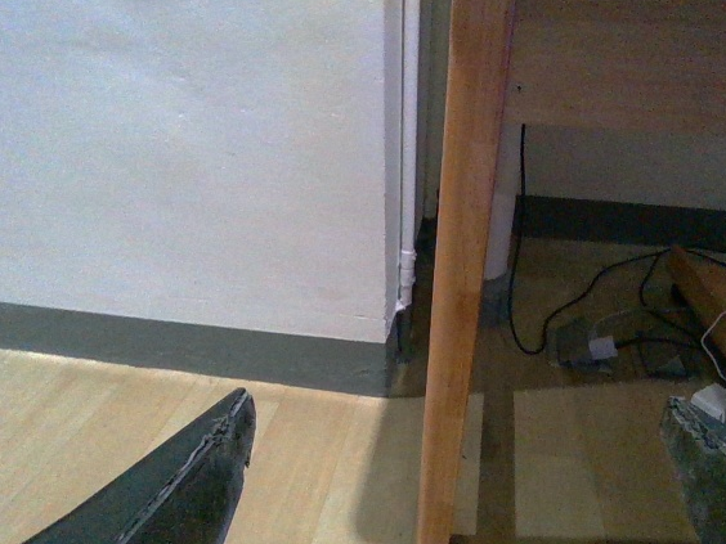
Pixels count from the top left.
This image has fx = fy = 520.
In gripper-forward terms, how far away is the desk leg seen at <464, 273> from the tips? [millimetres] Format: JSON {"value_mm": 270}
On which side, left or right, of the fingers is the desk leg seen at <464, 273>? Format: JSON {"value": "right"}
